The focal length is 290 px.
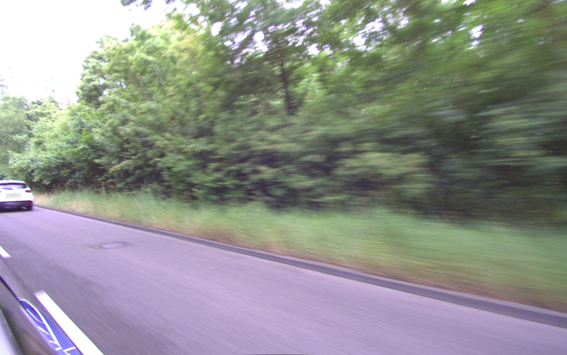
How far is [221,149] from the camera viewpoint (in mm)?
9381

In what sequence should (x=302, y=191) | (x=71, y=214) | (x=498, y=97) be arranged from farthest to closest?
(x=71, y=214)
(x=302, y=191)
(x=498, y=97)

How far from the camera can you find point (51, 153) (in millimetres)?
20773

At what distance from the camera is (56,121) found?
23.3 metres

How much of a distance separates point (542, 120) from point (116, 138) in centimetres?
1577

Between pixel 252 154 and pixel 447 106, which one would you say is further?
pixel 252 154

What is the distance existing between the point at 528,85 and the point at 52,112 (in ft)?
113

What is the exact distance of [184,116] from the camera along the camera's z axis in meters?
10.4

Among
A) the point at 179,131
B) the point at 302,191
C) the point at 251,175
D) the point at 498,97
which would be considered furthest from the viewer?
the point at 179,131

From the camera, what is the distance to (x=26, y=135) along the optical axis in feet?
87.5

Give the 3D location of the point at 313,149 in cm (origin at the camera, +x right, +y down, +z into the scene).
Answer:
(93, -70, 787)

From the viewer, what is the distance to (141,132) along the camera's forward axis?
498 inches

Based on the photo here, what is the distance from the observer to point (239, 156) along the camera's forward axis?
8.84m

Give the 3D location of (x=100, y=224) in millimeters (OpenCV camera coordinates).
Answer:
(-6538, 1704, 10770)

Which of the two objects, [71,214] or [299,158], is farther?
[71,214]

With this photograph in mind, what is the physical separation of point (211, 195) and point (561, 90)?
838 cm

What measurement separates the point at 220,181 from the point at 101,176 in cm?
1357

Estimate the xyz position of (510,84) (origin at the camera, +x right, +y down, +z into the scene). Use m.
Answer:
(4.36, -1.69, 5.56)

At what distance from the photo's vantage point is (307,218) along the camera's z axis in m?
7.02

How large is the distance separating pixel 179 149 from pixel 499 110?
9.42m

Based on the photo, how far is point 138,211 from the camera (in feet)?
32.1

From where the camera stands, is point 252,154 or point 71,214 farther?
point 71,214

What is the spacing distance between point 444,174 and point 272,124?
4359 millimetres
